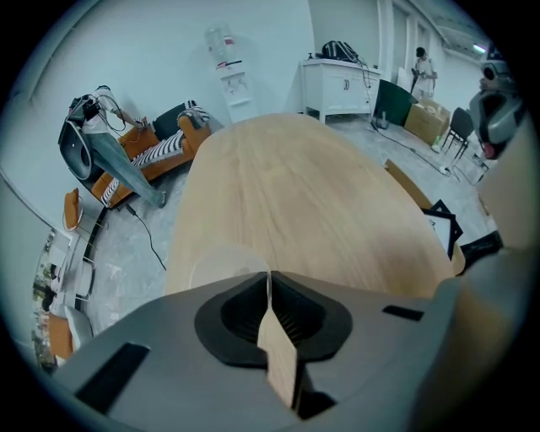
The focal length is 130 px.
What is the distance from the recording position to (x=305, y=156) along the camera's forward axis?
0.929ft

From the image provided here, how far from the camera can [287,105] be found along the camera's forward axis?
4.455ft

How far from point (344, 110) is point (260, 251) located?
1.862 meters

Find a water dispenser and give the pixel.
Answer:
(229, 71)

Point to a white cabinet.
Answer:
[342, 83]

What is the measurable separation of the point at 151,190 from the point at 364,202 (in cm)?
135.4

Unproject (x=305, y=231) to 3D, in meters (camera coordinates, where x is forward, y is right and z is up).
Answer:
(0.182, 0.054, -0.028)

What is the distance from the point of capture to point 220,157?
348 millimetres

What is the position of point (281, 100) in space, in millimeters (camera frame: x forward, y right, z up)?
(1292, 169, 1420)

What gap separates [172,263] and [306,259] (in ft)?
0.718

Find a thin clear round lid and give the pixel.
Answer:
(220, 262)

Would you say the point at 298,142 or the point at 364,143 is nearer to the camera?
the point at 298,142

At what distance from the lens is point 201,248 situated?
190 mm

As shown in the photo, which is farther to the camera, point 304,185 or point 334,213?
point 304,185

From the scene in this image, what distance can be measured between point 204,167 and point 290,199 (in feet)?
0.889

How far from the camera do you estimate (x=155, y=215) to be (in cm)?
90.9

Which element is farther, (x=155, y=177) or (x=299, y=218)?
(x=155, y=177)

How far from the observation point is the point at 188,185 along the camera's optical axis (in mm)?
298

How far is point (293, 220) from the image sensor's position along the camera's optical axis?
7.66 inches

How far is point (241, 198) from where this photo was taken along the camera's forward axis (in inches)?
9.34
